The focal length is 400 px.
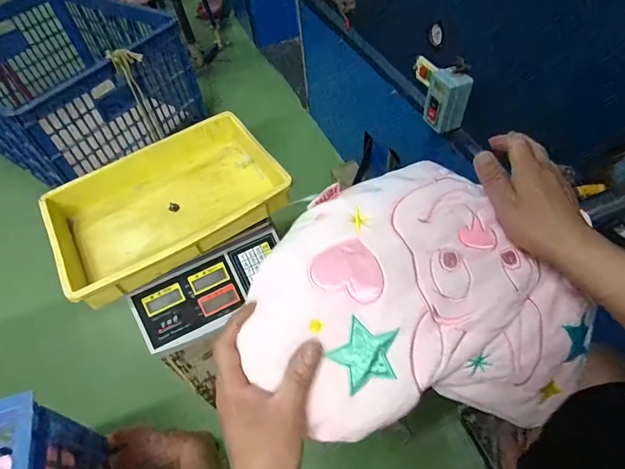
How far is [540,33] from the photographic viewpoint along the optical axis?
0.549 meters

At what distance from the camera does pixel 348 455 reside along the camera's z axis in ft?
2.916

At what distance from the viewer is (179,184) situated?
0.739 metres

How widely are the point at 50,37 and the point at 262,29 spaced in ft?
3.259

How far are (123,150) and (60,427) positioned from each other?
1033 millimetres

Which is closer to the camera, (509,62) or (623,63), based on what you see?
(623,63)

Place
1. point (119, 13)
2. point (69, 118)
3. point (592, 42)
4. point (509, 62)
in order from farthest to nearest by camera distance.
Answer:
1. point (119, 13)
2. point (69, 118)
3. point (509, 62)
4. point (592, 42)

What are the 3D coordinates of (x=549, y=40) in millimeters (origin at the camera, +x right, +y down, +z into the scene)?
(324, -264, 541)

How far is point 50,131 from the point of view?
1.207 m

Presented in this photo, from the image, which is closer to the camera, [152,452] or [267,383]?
[267,383]

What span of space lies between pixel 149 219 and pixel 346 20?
0.720 metres

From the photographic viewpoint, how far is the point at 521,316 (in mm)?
388

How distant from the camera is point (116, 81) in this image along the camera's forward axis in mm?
1299

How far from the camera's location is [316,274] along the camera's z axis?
33.8 cm

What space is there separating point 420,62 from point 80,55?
73.22 inches

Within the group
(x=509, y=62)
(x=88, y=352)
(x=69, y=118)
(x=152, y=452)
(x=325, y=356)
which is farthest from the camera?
(x=88, y=352)

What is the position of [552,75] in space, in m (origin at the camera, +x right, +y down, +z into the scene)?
(0.336, -0.223, 0.555)

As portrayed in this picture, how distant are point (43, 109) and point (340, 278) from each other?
1.224 m

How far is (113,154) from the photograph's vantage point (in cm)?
140.2

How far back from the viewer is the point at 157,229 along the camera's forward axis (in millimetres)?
679

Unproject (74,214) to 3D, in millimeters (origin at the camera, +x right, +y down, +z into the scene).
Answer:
(-420, -35, 699)

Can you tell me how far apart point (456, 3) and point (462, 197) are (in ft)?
1.464

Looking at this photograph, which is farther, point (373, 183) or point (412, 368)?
point (373, 183)
